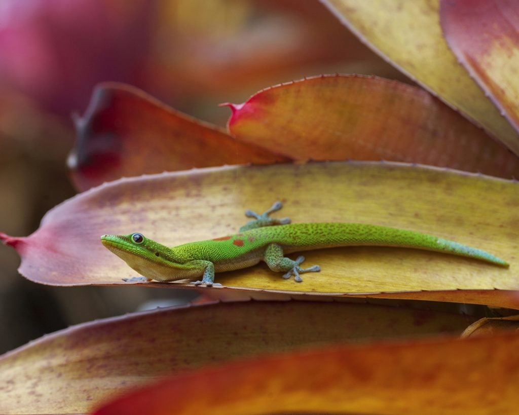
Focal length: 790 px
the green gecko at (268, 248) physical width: 1.4 cm
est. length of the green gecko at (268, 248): 10.5 cm
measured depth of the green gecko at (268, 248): 23.0 cm
